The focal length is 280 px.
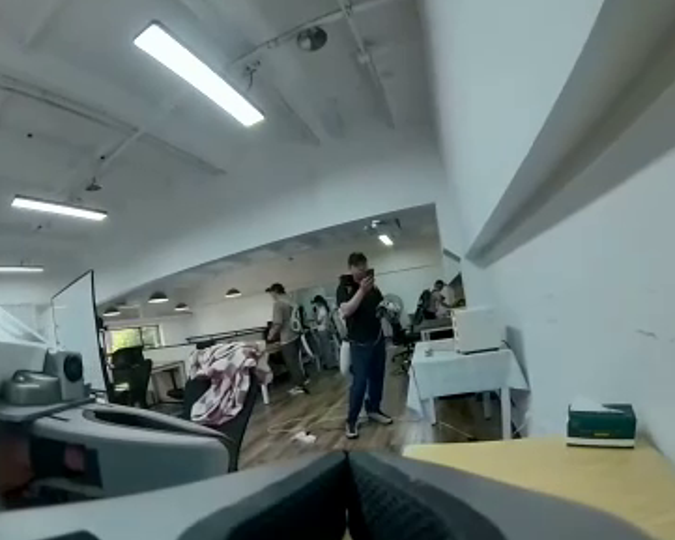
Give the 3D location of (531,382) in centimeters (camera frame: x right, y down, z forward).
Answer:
(110.6, 60.6, 131.5)

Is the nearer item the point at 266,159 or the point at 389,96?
the point at 389,96

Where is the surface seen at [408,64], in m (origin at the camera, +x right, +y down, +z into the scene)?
(0.605, -1.849, 2.253)

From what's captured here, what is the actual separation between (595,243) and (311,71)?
270.2 cm

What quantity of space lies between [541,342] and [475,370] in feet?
1.485

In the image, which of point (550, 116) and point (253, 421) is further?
point (253, 421)

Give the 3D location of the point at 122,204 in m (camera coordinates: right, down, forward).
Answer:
(-3.843, -1.282, 4.449)

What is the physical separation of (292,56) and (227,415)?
107.52 inches

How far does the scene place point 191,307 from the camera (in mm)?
5043

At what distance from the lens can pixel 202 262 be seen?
13.270ft

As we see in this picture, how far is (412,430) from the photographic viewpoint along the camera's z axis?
2.159 meters

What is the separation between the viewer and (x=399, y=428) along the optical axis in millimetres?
2264

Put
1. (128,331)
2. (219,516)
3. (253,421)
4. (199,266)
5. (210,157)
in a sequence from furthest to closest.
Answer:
(128,331) > (199,266) > (210,157) > (253,421) > (219,516)

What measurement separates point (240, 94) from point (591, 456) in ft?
9.133

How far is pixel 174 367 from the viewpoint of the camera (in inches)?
142.19

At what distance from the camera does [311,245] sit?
16.183 ft

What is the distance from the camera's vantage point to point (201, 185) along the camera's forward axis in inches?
163.02

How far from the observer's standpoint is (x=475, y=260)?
2645mm

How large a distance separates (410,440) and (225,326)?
13.479 feet

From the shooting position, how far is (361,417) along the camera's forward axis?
256.8 cm

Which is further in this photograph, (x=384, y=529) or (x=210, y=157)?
(x=210, y=157)

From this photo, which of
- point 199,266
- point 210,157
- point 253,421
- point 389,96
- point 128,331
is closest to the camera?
point 389,96

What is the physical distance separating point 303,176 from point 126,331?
177.67 inches
